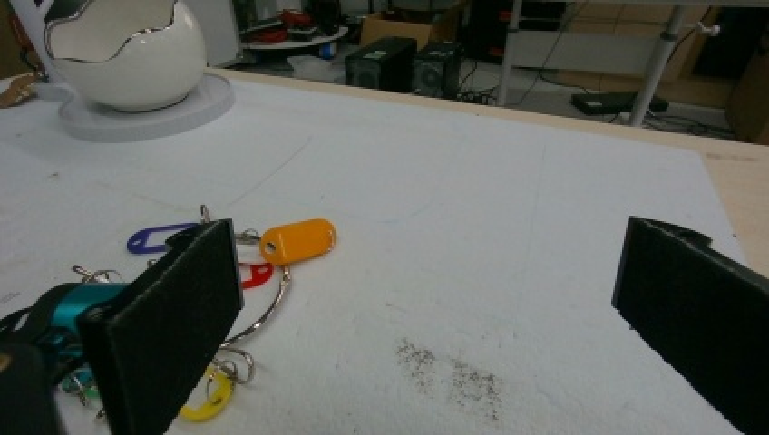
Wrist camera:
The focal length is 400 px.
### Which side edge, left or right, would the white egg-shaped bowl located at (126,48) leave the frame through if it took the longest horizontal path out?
Right.

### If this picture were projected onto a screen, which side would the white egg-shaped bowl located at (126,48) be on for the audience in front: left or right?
Left.

